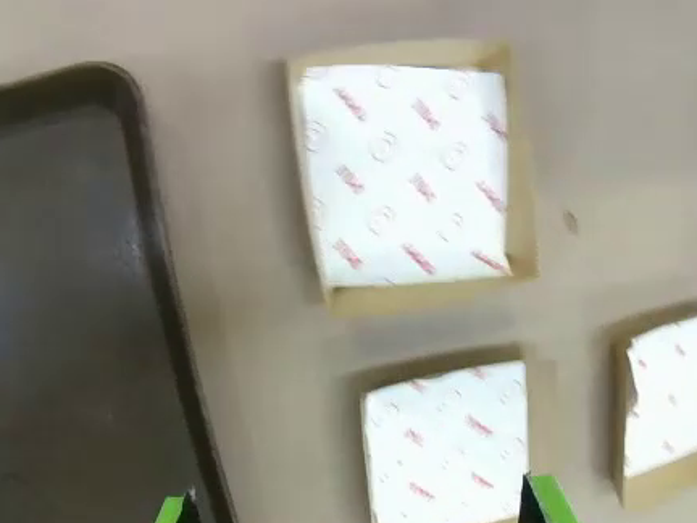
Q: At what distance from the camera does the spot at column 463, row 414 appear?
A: Somewhere near 14.8 inches.
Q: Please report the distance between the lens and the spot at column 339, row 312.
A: 13.8 inches from the camera.
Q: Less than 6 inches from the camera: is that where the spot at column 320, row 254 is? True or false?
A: false
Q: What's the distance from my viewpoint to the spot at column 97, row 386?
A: Maybe 13.0 inches.
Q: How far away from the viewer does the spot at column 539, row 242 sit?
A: Close to 14.6 inches.
